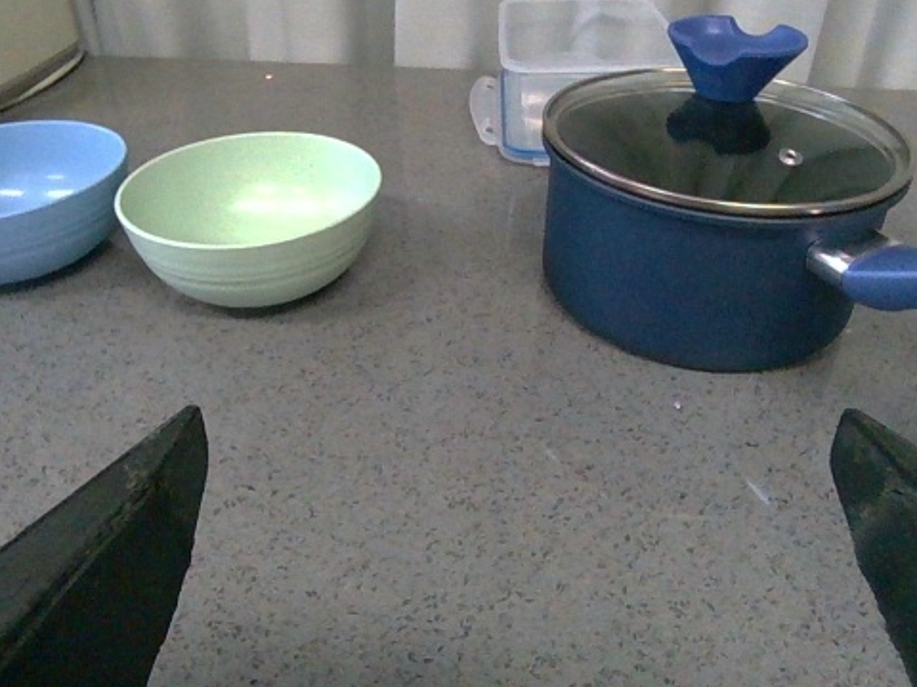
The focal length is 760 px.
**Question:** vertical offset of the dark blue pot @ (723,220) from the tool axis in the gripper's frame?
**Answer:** Shift 6.7 cm down.

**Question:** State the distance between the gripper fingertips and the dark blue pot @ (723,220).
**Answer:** Looks like 22.5 cm.

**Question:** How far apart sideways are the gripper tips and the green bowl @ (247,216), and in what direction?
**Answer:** I'd say 12.2 cm left.

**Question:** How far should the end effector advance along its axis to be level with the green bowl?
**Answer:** Looks like 31.9 cm.

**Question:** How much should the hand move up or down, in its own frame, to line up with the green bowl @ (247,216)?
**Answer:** It's 13.2 cm down.

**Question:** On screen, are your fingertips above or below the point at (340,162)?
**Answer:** The fingertips appear below the point at (340,162) in the photo.

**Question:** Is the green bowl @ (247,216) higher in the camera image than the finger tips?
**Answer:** Yes.

